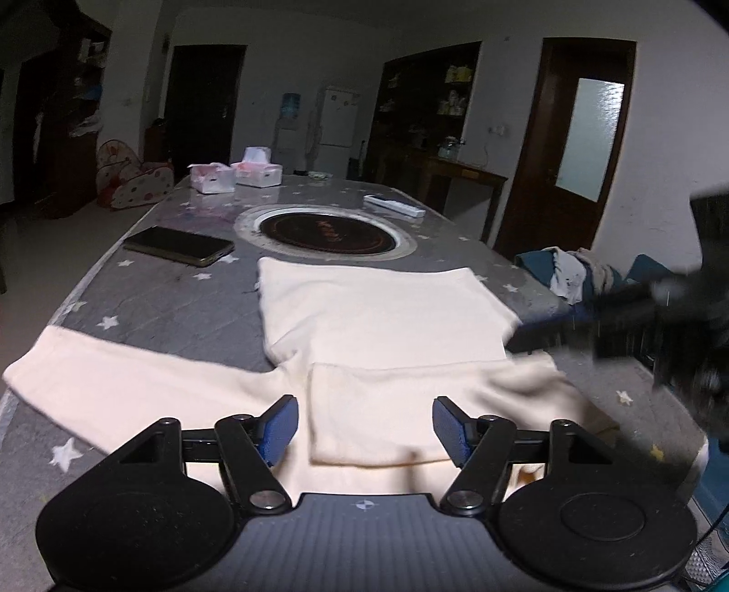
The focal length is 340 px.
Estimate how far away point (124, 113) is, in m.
2.587
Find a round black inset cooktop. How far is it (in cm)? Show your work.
Location: (330, 233)
Edge pixels: (261, 223), (395, 242)
Size in the image = √((395 − 261)² + (242 − 223)²) = 135 px
Real size ≈ 23.8 cm
Distance = focal length × real size / size in the image = 340 × 23.8 / 135 = 59.9 cm
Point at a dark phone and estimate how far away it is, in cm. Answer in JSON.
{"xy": [186, 247], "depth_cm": 38.7}
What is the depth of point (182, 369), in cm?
21.3
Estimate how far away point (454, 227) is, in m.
0.768
